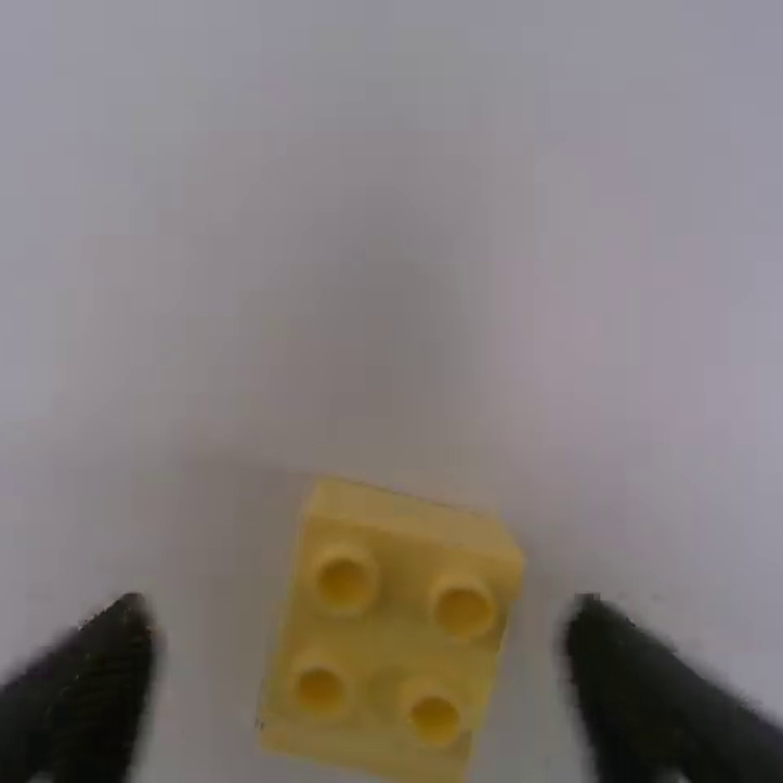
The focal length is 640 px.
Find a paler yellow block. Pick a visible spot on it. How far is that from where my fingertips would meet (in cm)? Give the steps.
Where the fingertips would meet: pixel (356, 628), depth ≈ 9.5 cm
Paler yellow block: pixel (406, 583), depth ≈ 8.3 cm
Forward = object depth − fingertip depth = 8.3 − 9.5 = -1.2 cm
Right of the fingertips ≈ 0.6 cm
Down from the fingertips ≈ -1.0 cm
Total distance = √(forward² + right² + down²) = √((-1.2)² + 0.6² + (-1.0)²) = 1.7 cm
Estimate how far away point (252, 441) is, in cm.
10.7
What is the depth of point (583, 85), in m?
0.097
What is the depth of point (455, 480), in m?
0.106
